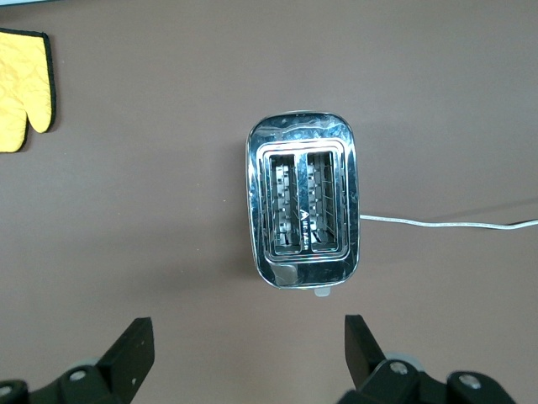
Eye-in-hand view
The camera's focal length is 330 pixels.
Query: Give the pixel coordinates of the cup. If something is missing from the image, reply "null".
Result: null
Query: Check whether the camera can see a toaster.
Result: yes
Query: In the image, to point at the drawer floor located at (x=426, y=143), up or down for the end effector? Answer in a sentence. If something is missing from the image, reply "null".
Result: null
